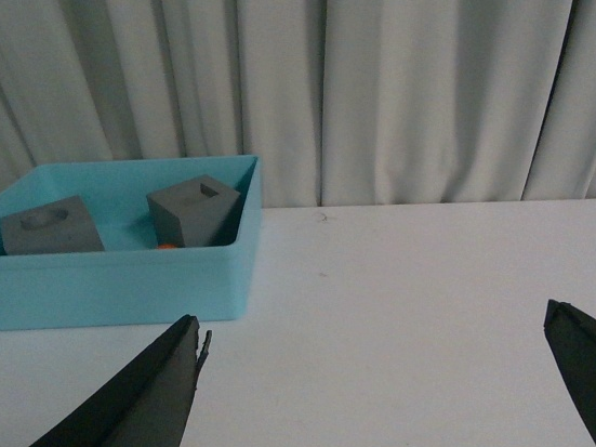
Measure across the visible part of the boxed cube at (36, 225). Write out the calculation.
Actual span ≈ 10.8 cm
Endpoints: (0, 227), (93, 223)
Span in pixels = √((93 − 0)² + (227 − 223)²) = 93 px
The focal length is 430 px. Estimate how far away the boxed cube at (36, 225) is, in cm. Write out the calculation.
Depth = focal length × actual span / span in pixels = 430 × 10.8 / 93 = 49.9 cm
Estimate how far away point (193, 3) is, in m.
0.53
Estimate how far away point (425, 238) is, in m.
0.64
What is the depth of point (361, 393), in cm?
40.5
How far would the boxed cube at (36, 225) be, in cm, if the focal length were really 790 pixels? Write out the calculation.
Depth = focal length × actual span / span in pixels = 790 × 10.8 / 93 = 91.7 cm
